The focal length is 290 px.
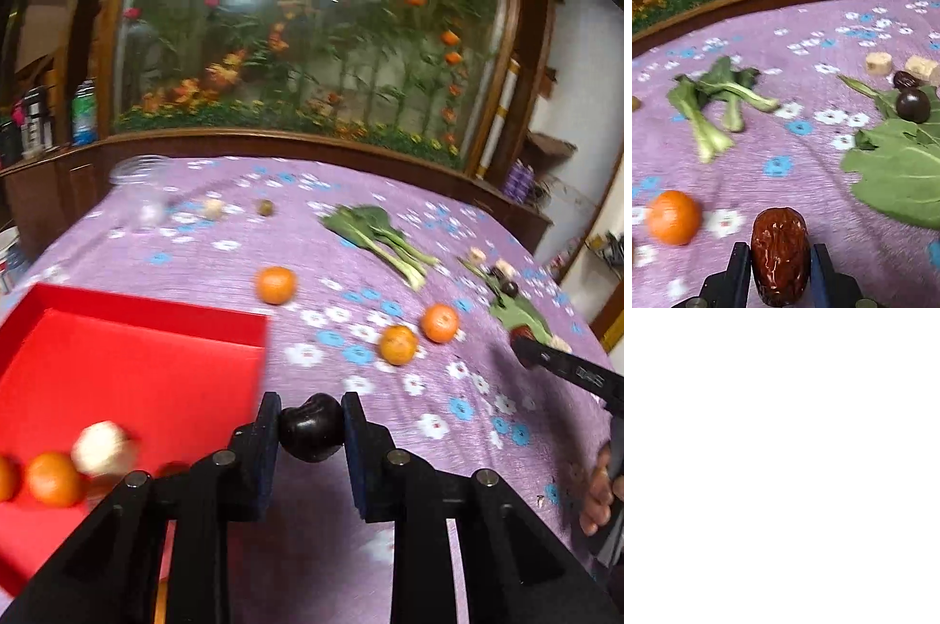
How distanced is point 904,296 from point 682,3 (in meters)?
1.355

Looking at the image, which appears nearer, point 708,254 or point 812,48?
point 708,254

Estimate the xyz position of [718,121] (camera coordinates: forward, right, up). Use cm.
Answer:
(27.4, -6.6, 3.3)

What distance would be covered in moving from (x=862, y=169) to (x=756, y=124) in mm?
110

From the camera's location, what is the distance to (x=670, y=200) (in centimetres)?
16.6

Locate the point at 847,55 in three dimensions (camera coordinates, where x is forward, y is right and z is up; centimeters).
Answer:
(32.2, 7.4, 11.8)

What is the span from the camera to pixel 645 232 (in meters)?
0.190

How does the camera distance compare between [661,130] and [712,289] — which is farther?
[661,130]

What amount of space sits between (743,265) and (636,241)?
0.431 feet

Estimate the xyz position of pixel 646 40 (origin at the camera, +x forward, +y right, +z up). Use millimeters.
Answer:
(1160, -653, 551)

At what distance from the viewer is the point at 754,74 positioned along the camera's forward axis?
1.050ft

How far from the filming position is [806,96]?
0.891ft

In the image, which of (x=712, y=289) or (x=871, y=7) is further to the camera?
(x=871, y=7)

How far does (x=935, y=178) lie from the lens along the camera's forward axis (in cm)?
15.3

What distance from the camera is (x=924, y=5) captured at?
0.414 meters

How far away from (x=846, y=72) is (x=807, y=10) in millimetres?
267

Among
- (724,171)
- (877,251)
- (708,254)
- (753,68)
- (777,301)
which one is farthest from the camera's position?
(753,68)

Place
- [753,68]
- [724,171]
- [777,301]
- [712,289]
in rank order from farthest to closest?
[753,68] > [724,171] > [777,301] > [712,289]

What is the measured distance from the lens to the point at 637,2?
1085 mm

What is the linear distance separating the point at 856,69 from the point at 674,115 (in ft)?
0.698

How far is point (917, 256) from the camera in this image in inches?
5.19

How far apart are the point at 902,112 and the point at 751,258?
0.513 feet

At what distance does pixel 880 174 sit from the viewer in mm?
173
